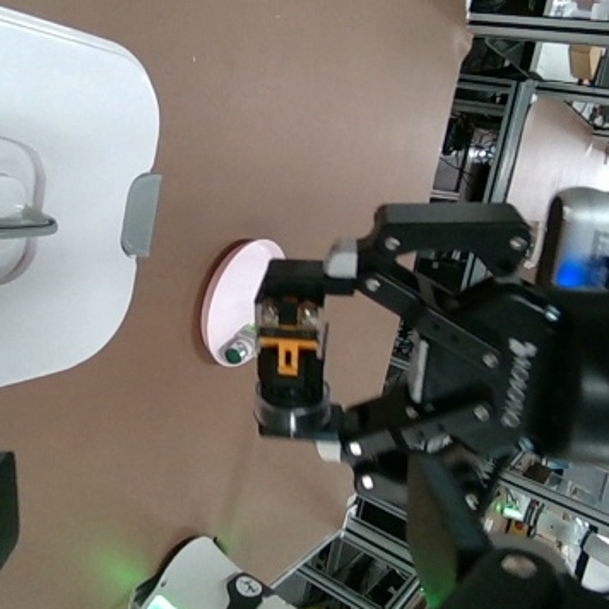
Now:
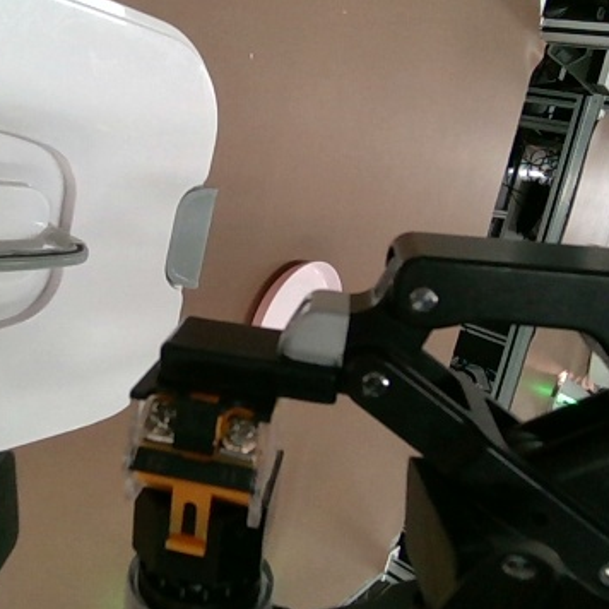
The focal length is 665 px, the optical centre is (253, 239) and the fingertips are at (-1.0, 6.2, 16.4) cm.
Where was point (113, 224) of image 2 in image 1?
[76, 205]
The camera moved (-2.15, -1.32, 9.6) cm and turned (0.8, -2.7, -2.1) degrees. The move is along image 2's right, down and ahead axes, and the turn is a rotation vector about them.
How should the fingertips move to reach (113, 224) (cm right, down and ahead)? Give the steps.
In image 1: (76, 205)
Lens distortion: small, but the point shifts too little to triangulate reliably
Depth by eye ≈ 36.4 cm
Right of the camera = (x − centre x) × depth ÷ focal length = (113 − 253) × 36.4 ÷ 665 = -7.7 cm
Down from the camera = (y − centre y) × depth ÷ focal length = (224 − 239) × 36.4 ÷ 665 = -0.8 cm
Offset = (right, down, depth) − fingertips = (-7.7, -0.8, 36.4) − (-1.0, 6.2, 16.4) = (-6.7, -7.0, 20.0) cm
Would closing now pinch that exact spot? no
